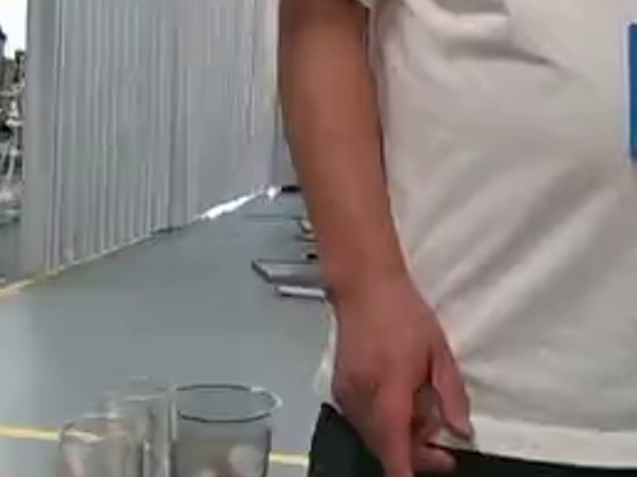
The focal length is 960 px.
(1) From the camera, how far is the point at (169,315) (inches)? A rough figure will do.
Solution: About 161 inches
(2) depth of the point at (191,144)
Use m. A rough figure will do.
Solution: About 6.56 metres
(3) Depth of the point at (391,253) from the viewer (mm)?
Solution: About 614 millimetres
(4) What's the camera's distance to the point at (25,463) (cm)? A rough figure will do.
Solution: About 248 centimetres
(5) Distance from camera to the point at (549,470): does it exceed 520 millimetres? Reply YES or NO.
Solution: YES
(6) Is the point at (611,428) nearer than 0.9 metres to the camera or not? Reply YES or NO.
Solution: YES
